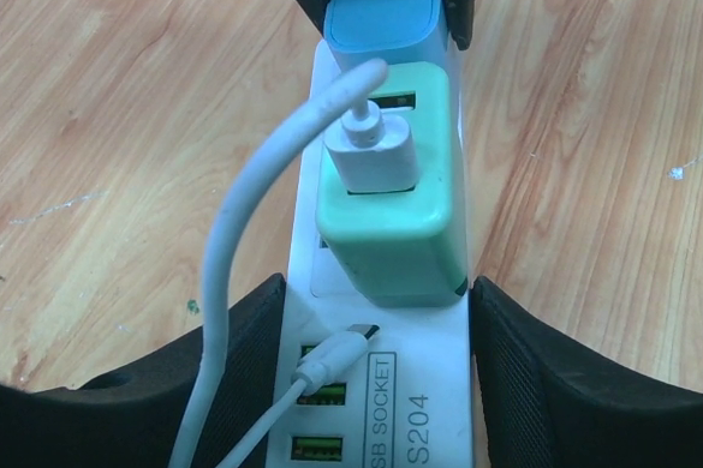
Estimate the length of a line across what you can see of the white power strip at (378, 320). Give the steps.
Physical size ≈ 4.6 cm
Edges: (284, 320), (468, 320)
Apparent size = 468 − 284 = 184 px
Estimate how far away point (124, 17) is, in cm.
25.8
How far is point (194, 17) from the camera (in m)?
0.246
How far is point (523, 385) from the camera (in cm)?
9.3
